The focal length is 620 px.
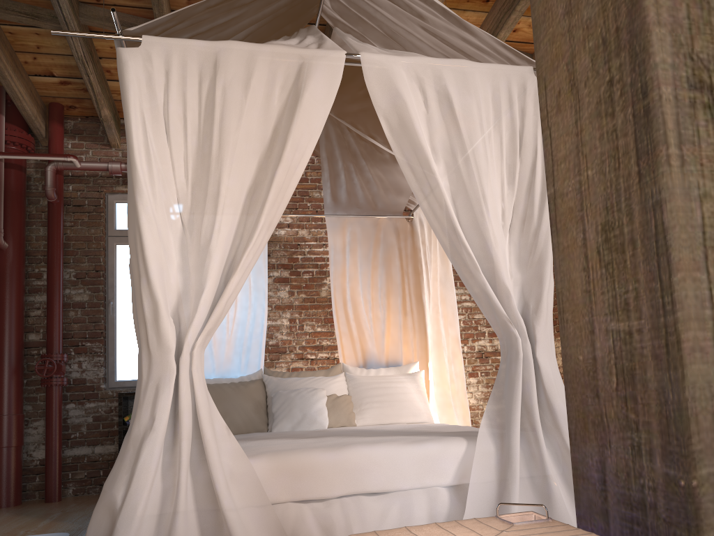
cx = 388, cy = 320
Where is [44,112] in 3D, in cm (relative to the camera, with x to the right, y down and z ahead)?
(-300, -182, 536)

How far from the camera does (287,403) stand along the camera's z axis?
13.2ft

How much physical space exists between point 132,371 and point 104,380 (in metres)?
0.24

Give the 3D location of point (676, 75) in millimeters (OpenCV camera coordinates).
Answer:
(366, -312, 782)

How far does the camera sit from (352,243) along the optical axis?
4744 millimetres

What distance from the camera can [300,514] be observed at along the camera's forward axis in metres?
2.34

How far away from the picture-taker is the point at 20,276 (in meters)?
5.10

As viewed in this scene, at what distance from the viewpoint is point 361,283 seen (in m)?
4.72

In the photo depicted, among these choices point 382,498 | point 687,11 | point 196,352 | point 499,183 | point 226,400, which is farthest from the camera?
point 226,400

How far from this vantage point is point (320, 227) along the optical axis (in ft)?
19.8

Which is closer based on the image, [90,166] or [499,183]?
[499,183]

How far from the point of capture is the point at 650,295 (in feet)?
2.58

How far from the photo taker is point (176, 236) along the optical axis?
232 centimetres

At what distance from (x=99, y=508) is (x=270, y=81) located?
1703 mm

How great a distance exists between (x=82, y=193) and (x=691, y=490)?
5874 millimetres

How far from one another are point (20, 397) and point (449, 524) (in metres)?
5.10

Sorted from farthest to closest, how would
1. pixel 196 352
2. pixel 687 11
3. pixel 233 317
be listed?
pixel 233 317
pixel 196 352
pixel 687 11

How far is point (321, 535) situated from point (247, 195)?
4.39ft

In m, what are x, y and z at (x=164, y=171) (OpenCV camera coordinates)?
(-0.84, -0.56, 2.30)

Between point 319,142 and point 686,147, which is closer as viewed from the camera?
point 686,147

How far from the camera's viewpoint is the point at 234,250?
7.85ft

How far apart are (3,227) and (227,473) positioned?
4034mm

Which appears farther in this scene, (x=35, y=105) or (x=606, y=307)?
(x=35, y=105)
